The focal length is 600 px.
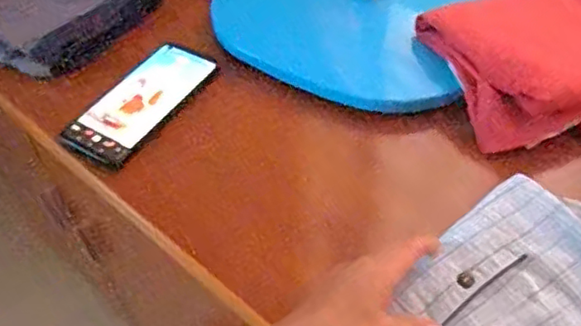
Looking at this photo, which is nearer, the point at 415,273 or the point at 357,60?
the point at 415,273

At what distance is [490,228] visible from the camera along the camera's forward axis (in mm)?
439

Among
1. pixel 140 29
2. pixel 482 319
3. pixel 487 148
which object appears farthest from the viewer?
pixel 140 29

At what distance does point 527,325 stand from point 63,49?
52.4 cm

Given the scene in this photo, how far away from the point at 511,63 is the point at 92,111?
0.38m

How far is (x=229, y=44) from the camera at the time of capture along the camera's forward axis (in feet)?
2.17

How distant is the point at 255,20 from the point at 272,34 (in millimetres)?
26

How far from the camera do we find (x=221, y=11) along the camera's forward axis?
2.148 ft

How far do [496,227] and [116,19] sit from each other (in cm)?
47.6

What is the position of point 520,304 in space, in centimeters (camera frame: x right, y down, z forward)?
(15.5, 9.5, 40.9)

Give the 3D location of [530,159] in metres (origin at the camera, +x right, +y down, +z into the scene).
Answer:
(0.220, -0.003, 0.554)

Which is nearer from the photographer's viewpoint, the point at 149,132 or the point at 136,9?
the point at 149,132

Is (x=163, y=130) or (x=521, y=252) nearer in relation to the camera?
(x=521, y=252)

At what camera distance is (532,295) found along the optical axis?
413mm

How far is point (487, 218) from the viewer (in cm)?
44.8

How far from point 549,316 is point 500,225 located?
0.236 ft

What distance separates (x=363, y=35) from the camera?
2.372ft

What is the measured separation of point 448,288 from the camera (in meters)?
0.41

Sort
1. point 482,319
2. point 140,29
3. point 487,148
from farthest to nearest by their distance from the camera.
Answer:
point 140,29 → point 487,148 → point 482,319

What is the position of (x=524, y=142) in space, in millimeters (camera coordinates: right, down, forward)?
(200, -17, 516)

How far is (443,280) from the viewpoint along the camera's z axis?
16.29 inches

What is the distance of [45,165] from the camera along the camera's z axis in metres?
0.54

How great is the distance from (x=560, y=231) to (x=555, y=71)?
0.15 metres
